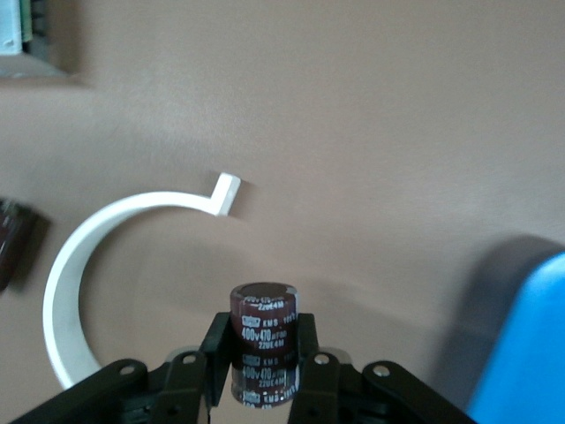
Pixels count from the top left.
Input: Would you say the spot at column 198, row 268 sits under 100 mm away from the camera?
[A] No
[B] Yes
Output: [A] No
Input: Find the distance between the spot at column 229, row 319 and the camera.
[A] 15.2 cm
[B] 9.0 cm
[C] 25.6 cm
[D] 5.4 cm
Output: [A] 15.2 cm
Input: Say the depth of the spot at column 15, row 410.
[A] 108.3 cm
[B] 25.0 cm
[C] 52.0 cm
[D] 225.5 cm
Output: [B] 25.0 cm
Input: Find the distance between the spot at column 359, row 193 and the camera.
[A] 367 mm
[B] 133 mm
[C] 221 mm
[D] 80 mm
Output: [C] 221 mm
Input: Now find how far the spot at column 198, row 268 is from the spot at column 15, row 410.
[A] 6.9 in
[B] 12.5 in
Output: [A] 6.9 in
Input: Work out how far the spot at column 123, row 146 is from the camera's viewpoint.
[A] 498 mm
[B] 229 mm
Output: [B] 229 mm
